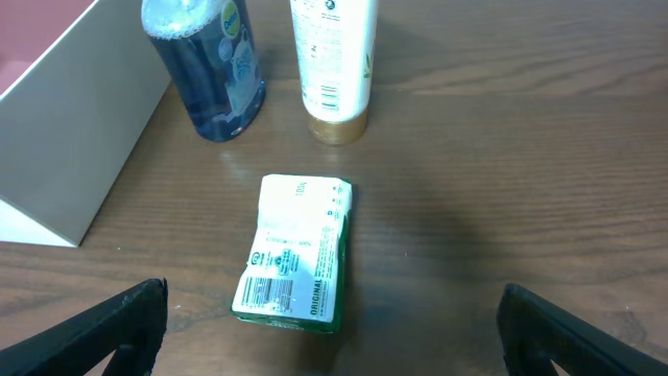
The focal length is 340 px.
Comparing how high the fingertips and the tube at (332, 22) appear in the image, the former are lower.
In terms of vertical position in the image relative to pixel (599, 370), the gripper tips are further up.
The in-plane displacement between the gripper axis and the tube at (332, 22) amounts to 0 millimetres to the right and 76 millimetres up.
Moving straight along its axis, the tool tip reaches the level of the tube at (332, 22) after 131 millimetres.
